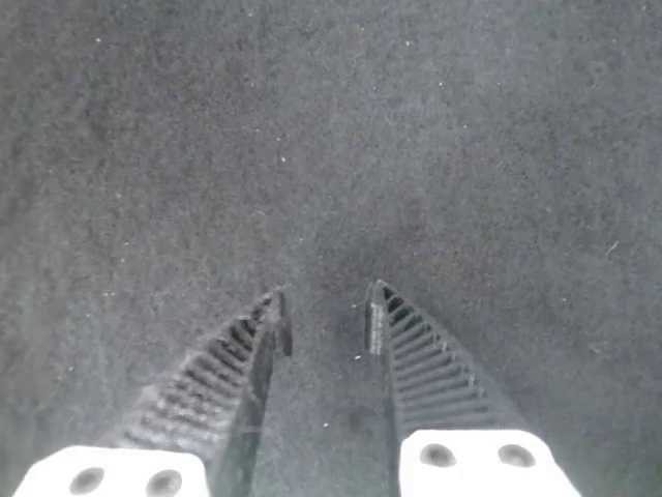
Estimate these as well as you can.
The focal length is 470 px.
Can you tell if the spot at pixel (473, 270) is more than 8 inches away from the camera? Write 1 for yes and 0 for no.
0
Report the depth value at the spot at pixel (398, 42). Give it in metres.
0.14 metres
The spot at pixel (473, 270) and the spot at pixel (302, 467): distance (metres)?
0.08 metres
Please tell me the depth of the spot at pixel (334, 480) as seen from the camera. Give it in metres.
0.14 metres
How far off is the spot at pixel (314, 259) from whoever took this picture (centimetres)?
14 centimetres
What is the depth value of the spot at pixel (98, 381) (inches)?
6 inches
